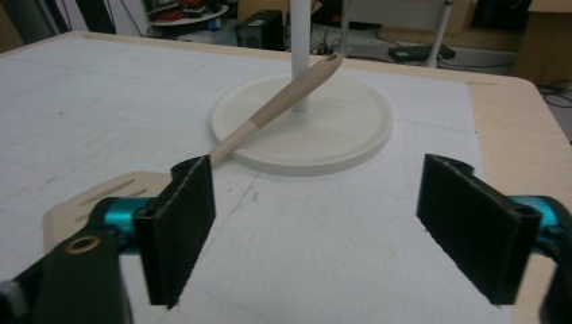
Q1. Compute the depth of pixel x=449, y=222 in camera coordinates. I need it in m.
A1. About 0.088 m.

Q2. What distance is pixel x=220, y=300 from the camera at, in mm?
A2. Estimated at 186 mm.

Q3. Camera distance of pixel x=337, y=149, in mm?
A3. Around 282 mm.

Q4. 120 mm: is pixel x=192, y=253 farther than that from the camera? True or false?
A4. false

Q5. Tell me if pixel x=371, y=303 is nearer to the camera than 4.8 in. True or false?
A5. false

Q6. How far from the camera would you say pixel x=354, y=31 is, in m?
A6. I'd estimate 2.673 m.

